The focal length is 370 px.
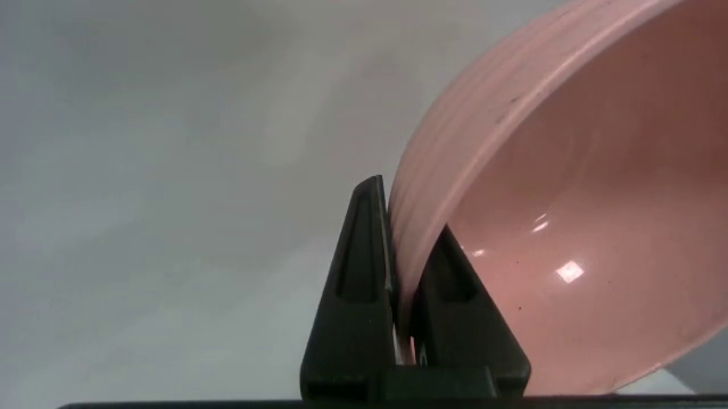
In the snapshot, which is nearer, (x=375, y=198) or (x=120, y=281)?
(x=375, y=198)

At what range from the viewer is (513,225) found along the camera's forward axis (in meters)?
0.153

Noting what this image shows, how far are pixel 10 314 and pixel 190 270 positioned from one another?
67 millimetres

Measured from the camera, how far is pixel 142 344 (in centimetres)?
20.7

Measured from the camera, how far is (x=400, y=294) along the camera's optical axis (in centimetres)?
7.9

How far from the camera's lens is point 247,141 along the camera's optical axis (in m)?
0.150

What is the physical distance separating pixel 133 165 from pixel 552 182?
174 mm

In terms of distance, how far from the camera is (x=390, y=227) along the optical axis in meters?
0.093

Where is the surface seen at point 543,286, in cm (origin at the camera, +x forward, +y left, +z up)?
(15.4, -7.5, -3.3)

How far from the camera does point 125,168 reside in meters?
0.157

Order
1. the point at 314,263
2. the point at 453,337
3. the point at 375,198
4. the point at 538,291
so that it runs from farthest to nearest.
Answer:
the point at 314,263
the point at 538,291
the point at 375,198
the point at 453,337

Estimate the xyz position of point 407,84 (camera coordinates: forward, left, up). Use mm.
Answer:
(180, -21, 60)

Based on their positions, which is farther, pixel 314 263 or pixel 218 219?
pixel 314 263

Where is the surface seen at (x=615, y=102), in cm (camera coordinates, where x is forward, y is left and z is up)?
(12.8, -8.7, 3.6)

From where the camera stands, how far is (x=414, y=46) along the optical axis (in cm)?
16.5

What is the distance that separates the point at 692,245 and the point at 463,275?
0.119 m

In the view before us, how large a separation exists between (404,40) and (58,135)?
0.489ft

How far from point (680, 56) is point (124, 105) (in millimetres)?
200

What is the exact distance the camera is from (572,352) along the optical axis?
146 millimetres

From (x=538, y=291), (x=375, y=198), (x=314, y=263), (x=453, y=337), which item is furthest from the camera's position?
(x=314, y=263)

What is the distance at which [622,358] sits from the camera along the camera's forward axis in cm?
14.2

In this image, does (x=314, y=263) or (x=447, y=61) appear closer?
(x=447, y=61)

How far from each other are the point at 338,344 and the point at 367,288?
1.5 centimetres
